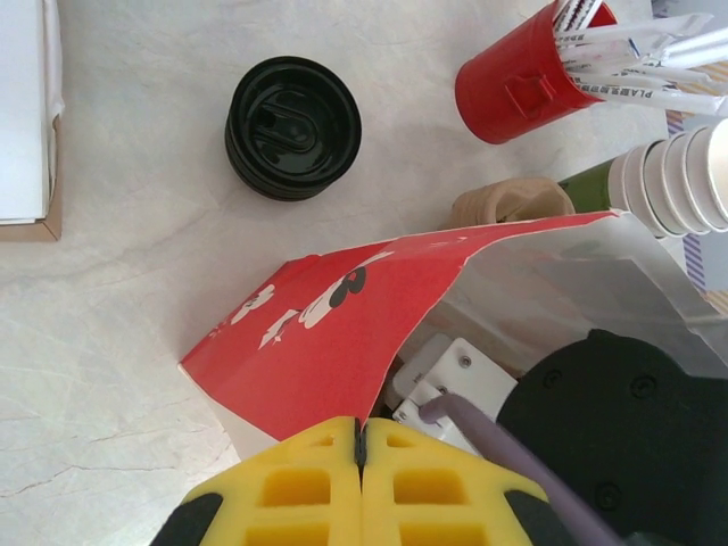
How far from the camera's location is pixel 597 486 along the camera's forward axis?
98mm

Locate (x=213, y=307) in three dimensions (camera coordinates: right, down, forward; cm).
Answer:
(-10.3, 2.4, 31.8)

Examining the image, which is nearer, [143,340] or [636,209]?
[143,340]

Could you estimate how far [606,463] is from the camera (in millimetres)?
100

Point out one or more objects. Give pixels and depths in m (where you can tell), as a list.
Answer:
- bag (341, 330)
- box (23, 125): 0.228 m

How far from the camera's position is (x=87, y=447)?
0.905ft

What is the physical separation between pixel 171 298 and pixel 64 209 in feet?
0.281

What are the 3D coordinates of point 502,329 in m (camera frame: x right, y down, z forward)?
(0.064, 0.024, 0.197)

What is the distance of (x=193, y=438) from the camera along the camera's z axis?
0.305 m

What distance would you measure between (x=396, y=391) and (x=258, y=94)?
21.5 cm

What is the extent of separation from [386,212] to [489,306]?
8.58 inches

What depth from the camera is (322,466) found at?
0.230ft

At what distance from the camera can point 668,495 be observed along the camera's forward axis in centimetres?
8.7

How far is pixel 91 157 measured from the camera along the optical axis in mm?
290

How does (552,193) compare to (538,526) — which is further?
(552,193)

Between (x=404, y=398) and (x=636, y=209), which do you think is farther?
(x=636, y=209)

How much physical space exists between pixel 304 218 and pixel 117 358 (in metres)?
0.166

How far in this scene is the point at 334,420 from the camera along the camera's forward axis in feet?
0.286
